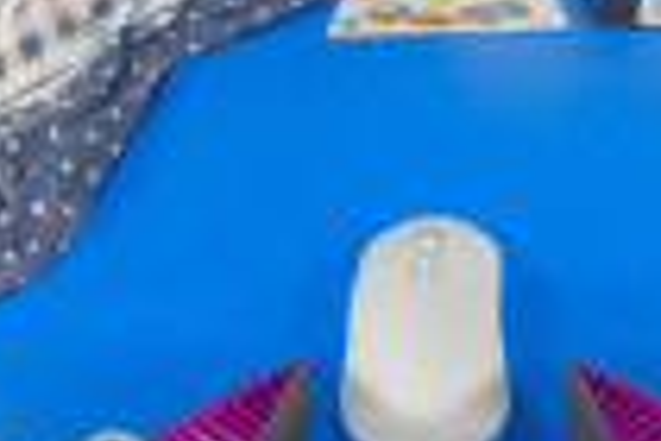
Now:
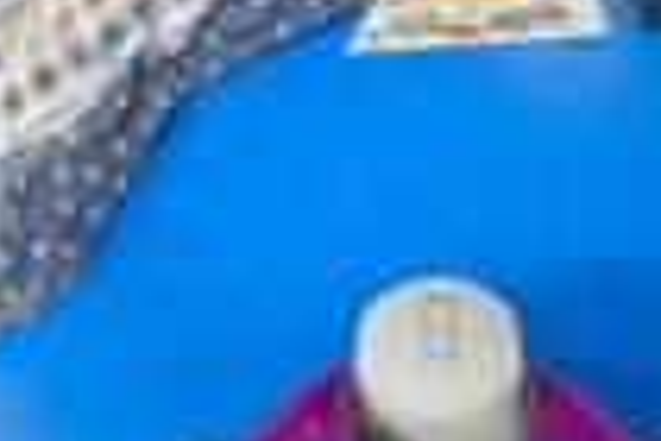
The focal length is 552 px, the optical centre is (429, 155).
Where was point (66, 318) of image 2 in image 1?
[59, 284]
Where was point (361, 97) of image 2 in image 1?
[347, 75]
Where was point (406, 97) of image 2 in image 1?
[390, 76]
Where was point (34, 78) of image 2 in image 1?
[20, 45]
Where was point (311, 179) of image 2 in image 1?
[310, 144]
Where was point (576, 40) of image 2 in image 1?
[538, 33]
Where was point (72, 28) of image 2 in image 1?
out of view
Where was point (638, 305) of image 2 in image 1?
[622, 242]
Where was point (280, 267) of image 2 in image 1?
[292, 219]
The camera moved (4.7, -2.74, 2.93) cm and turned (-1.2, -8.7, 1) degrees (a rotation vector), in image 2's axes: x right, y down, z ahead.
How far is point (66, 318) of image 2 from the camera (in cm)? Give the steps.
In image 1: (59, 284)
Lens distortion: too large to triangulate
Depth by eye ≈ 25.6 cm
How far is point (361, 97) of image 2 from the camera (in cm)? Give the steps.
In image 1: (347, 75)
Lens distortion: small
Corrected for the turn = (347, 75) rotated by (1.2, 8.7, -1) degrees = (430, 65)
Disparity in x = 430 - 361 = 69 px
Pixels from centre = 430 - 429 = 1 px
Depth = (focal length * move right - pixels from centre * move ahead) / disparity = (552 * 4.7 - 1 * 2.93) / 69 = (2594.4 - 2.93) / 69 = 2591.47 / 69 = 37.6 cm
